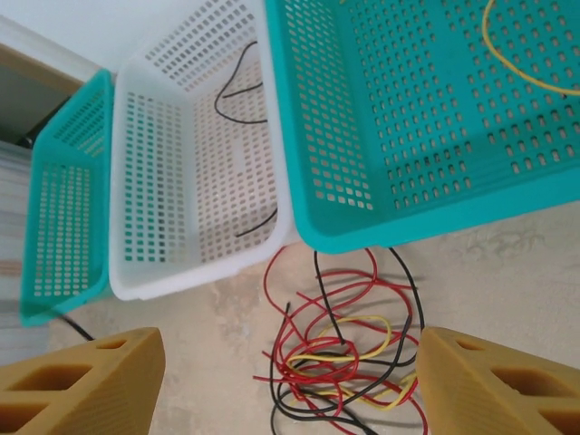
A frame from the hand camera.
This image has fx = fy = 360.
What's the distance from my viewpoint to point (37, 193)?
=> 623 millimetres
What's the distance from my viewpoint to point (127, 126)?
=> 480 millimetres
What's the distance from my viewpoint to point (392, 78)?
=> 362 millimetres
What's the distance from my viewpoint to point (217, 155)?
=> 495 millimetres
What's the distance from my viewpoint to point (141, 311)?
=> 543 millimetres
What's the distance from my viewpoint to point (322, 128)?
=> 321 millimetres
